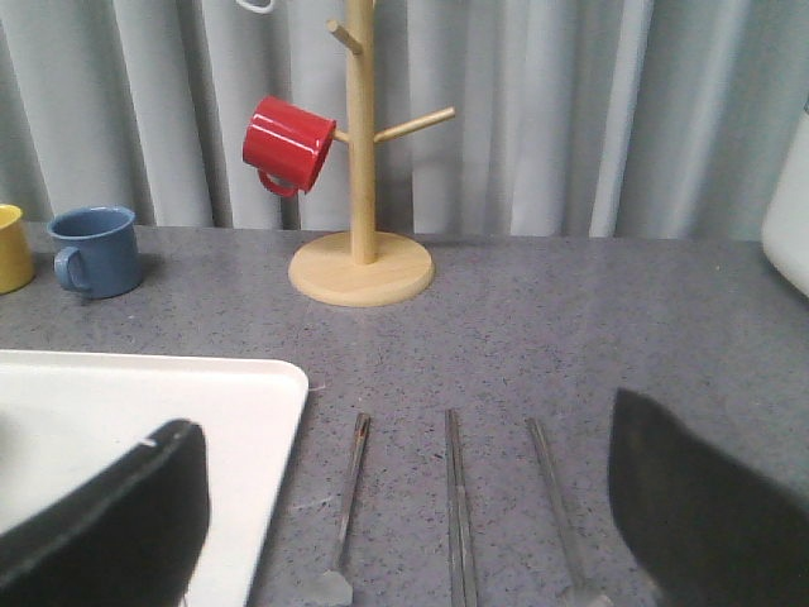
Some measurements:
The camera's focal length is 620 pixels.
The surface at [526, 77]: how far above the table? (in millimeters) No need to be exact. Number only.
175
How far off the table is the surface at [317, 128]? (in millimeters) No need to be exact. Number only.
150
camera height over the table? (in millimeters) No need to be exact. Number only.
308
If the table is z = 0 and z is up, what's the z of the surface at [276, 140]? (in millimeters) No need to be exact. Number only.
141
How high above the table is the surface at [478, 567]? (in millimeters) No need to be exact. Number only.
0
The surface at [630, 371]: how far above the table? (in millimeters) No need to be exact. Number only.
0
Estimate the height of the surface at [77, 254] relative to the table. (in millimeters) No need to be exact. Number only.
50
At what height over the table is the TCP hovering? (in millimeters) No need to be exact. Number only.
222
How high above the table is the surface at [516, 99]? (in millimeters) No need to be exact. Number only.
151
